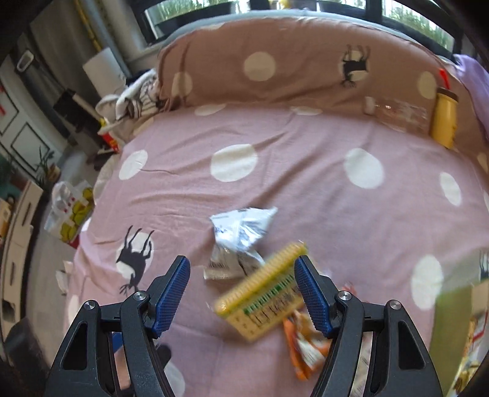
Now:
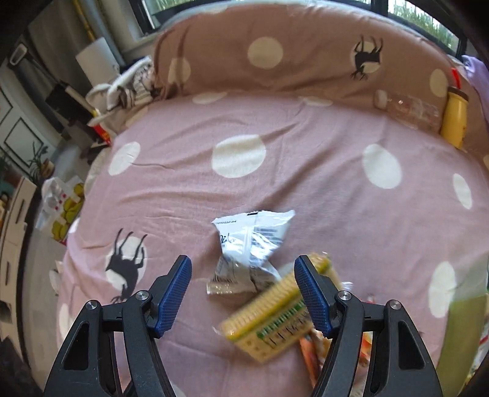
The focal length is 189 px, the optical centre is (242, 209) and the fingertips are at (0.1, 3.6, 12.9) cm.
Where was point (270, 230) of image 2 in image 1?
[255, 222]
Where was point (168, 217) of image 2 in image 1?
[173, 215]
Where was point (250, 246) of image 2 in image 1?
[238, 235]
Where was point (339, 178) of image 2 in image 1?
[321, 180]
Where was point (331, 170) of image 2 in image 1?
[314, 173]
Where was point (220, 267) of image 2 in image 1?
[214, 254]
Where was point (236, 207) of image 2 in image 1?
[230, 206]
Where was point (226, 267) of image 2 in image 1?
[218, 253]
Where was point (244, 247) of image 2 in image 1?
[233, 237]
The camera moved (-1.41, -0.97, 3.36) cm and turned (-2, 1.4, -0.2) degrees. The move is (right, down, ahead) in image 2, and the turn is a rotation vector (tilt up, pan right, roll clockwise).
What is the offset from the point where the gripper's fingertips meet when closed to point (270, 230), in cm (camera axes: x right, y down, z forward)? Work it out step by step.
Match in image 1: (255, 222)
Lens distortion: small
Without the rotation = (255, 222) rotated by (2, -1.4, 0.2) degrees = (250, 215)
Shift in x = 250 - 270 = -20 px
Pixels from centre = 250 - 242 = 8 px
Depth = (focal length * move right - pixels from centre * move ahead) / shift = (189 * (-1.41) - 8 * 3.36) / (-20) = (-266.49 - 26.88) / (-20) = -293.37 / (-20) = 14.7 cm
Right of the camera = (x - centre x) * depth / focal length = (270 - 242) * 14.7 / 189 = 2.2 cm
Down from the camera = (y - centre y) * depth / focal length = (230 - 209) * 14.7 / 189 = 1.6 cm
Offset = (right, down, depth) - fingertips = (2.2, 1.6, 14.7) - (0.1, 3.6, 12.9) = (2.1, -2.0, 1.8) cm
Would closing now pinch that exact spot? no
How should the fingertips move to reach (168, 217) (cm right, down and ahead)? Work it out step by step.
Match in image 1: (173, 215)
Lens distortion: small
Without the rotation = (173, 215) rotated by (2, -1.4, 0.2) degrees = (168, 208)
Shift in y = 208 - 217 = -9 px, too small to triangulate
Depth by eye: about 20.5 cm
Right of the camera: about -8.5 cm
Down from the camera: about 0.9 cm
Offset = (right, down, depth) - fingertips = (-8.5, 0.9, 20.5) - (0.1, 3.6, 12.9) = (-8.6, -2.7, 7.6) cm
Would closing now pinch that exact spot? no
